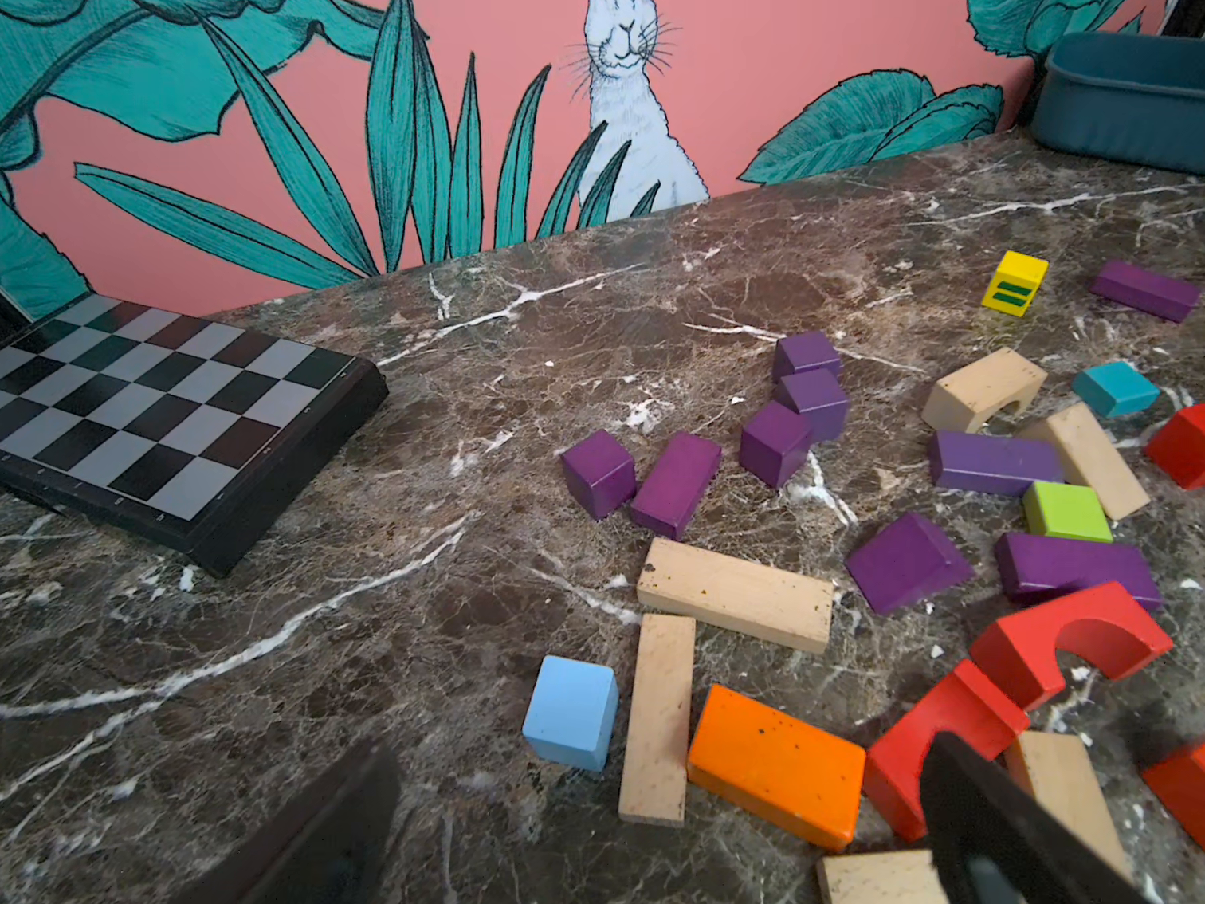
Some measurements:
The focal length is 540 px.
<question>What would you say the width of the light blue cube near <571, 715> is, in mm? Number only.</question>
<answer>32</answer>
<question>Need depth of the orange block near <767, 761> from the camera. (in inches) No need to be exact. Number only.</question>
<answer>8</answer>
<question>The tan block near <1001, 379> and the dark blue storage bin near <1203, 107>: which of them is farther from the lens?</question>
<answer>dark blue storage bin</answer>
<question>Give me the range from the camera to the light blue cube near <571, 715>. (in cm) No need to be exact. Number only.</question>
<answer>20</answer>
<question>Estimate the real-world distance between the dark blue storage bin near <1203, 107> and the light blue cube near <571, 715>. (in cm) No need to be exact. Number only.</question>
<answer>69</answer>
